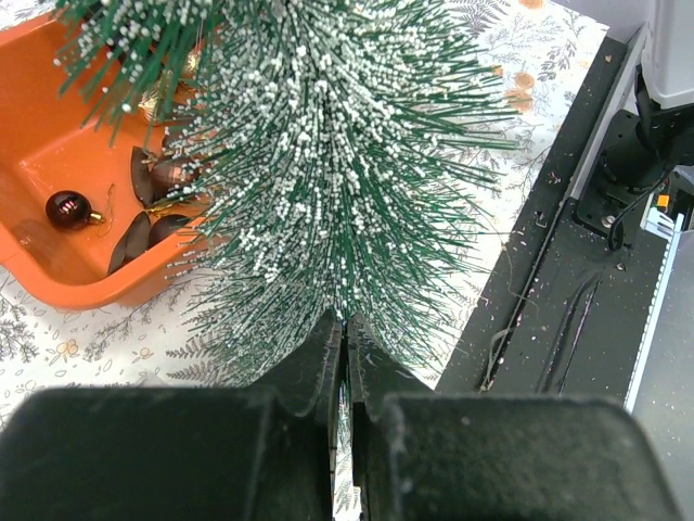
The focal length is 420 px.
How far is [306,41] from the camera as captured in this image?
110mm

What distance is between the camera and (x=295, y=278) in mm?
144

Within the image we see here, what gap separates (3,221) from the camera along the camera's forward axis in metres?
0.31

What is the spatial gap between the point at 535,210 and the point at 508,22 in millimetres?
319

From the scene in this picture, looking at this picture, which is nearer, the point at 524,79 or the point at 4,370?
the point at 4,370

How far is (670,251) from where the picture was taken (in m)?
0.47

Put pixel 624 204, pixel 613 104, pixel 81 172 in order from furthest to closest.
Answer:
pixel 613 104 → pixel 624 204 → pixel 81 172

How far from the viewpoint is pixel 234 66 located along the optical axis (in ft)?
0.38

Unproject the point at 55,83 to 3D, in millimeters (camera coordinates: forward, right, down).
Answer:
(419, -293, -182)

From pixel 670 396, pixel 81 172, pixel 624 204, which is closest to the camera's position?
pixel 670 396

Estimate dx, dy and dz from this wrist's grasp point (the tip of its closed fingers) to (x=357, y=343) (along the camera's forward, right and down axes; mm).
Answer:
(-34, 4, 2)

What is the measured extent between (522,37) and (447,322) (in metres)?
0.46

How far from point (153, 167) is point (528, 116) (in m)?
0.45

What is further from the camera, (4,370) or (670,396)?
(670,396)

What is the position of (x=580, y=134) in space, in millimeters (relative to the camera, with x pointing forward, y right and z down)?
(550, 305, -171)

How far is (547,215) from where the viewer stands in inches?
19.29

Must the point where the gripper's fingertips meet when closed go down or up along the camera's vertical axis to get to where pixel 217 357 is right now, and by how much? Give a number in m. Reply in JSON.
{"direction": "down", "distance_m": 0.065}

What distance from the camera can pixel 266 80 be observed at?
0.12m

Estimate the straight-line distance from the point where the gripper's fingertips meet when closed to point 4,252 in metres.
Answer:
0.28

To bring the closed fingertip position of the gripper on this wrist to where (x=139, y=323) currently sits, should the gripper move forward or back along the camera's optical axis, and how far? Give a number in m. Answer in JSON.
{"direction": "forward", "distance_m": 0.239}

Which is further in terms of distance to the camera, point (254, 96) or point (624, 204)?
point (624, 204)

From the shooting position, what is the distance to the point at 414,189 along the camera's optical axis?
0.440ft

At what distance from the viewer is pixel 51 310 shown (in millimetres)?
385

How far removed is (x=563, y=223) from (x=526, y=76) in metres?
0.23

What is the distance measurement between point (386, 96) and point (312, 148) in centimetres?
2.5

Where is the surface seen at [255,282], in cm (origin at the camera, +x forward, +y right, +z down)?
(14.9, -3.3, 0.6)
